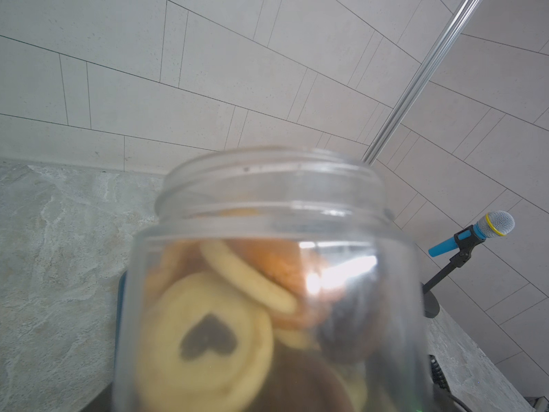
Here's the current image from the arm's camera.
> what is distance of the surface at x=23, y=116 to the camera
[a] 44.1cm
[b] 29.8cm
a
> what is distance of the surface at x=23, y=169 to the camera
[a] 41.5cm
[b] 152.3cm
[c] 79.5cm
a
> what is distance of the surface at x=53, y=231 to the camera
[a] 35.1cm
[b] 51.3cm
a
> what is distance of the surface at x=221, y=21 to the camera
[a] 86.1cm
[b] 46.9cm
b
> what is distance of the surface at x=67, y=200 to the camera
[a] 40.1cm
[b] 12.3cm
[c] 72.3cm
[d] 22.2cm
a
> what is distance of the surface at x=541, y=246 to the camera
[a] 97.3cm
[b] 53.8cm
b
